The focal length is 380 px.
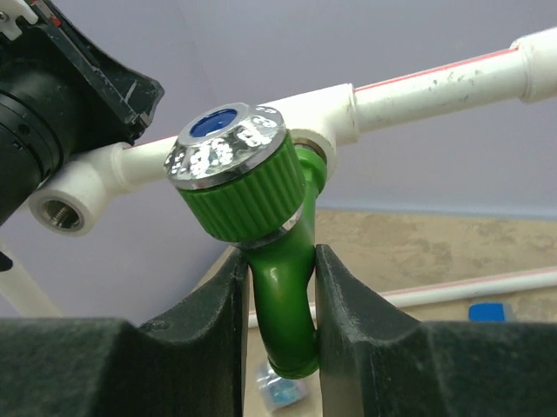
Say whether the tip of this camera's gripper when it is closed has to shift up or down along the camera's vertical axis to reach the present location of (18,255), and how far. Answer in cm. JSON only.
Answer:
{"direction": "down", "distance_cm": 4.6}

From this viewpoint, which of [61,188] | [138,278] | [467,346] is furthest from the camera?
[138,278]

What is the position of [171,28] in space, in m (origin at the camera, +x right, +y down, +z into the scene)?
(-0.196, -0.332, 0.701)

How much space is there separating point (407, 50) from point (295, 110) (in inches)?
17.85

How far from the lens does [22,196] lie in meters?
0.199

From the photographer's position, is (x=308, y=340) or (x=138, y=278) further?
(x=138, y=278)

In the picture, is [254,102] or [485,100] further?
[254,102]

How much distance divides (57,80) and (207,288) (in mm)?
191

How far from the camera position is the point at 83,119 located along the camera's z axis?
236mm

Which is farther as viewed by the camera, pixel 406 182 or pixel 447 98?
pixel 406 182

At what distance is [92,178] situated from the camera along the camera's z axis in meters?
0.235

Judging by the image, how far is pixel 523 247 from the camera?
570mm

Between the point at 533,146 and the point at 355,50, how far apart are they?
31.2 cm

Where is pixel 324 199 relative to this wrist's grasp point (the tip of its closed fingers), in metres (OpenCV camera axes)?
(0.099, -0.038, 0.684)

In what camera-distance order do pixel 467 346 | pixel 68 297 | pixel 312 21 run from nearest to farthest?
pixel 467 346 < pixel 68 297 < pixel 312 21

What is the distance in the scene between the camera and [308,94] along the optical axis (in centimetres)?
20.9

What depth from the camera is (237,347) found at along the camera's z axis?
91 millimetres

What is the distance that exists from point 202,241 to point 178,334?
74.3 centimetres

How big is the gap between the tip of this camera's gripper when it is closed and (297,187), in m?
0.045

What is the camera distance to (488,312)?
1.562ft

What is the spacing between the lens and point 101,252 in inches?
23.92

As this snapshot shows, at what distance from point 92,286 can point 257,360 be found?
0.933 ft

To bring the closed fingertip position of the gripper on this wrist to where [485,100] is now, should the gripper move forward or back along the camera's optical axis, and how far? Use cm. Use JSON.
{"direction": "forward", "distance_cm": 4.0}

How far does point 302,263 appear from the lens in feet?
0.409

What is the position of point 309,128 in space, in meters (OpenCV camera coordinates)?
(0.015, -0.040, 0.188)

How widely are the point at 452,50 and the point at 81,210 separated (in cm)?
53.5

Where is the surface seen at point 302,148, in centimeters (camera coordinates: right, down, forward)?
(1.2, -2.9, 18.3)
